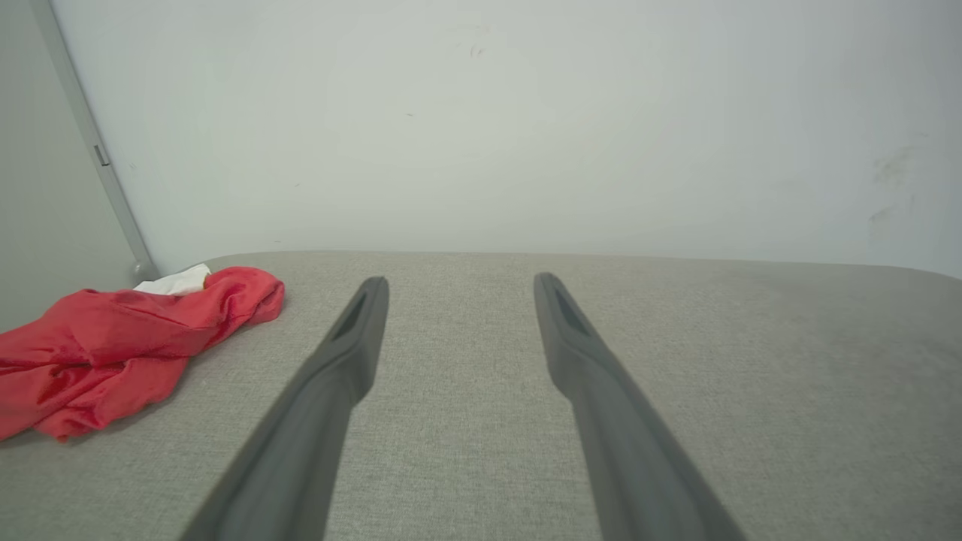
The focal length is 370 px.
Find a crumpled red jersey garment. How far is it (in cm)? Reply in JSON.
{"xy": [113, 338], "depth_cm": 24.6}
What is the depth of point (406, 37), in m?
0.552
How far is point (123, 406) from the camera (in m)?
0.237
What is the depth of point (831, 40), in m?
0.528
